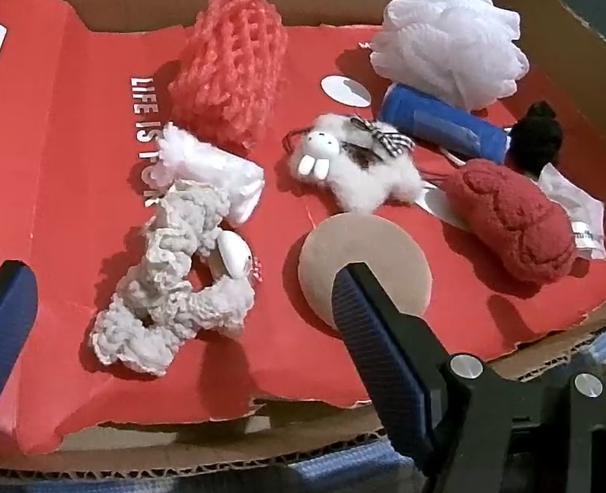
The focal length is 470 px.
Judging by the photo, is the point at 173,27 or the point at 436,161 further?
the point at 173,27

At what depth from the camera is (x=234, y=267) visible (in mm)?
161

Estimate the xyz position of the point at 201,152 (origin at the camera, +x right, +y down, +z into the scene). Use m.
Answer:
(-0.039, -0.037, 0.178)

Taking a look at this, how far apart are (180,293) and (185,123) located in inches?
3.73

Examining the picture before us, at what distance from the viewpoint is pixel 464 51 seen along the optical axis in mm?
229

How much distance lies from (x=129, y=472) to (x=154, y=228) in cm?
7.3

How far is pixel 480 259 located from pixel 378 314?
125mm

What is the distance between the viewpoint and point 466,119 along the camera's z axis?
240 mm

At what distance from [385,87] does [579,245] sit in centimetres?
15.3

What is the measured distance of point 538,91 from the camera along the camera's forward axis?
11.38 inches

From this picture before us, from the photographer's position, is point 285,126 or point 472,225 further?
point 285,126

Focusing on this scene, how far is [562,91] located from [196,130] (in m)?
0.25

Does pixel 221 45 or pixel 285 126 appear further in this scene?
pixel 285 126

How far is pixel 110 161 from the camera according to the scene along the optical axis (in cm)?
19.4

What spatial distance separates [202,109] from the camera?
0.19 metres

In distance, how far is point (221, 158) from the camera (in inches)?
7.05

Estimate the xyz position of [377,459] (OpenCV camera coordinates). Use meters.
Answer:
(0.028, 0.072, 0.147)

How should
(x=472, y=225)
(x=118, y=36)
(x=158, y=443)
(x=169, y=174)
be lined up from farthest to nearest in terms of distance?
(x=118, y=36), (x=472, y=225), (x=169, y=174), (x=158, y=443)

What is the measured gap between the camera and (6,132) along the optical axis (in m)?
0.16

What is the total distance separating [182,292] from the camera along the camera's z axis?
139 millimetres

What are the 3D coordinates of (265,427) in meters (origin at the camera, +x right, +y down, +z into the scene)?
(-0.009, 0.060, 0.148)

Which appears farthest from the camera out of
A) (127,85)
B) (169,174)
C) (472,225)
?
(127,85)

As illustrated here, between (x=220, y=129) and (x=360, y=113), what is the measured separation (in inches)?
3.60
